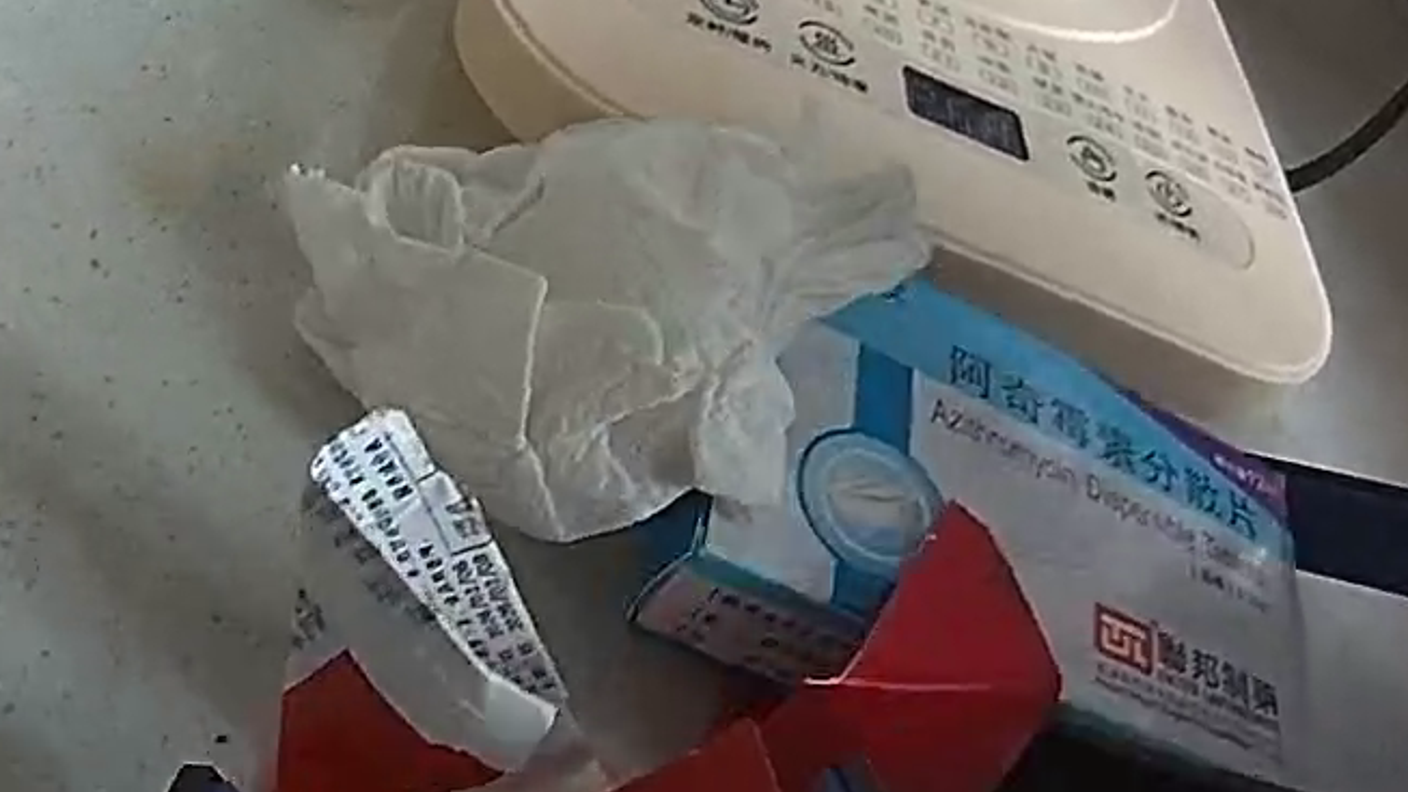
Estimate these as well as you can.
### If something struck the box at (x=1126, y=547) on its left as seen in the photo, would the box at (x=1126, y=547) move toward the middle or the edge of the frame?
the edge

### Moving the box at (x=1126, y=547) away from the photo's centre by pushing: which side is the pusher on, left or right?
left

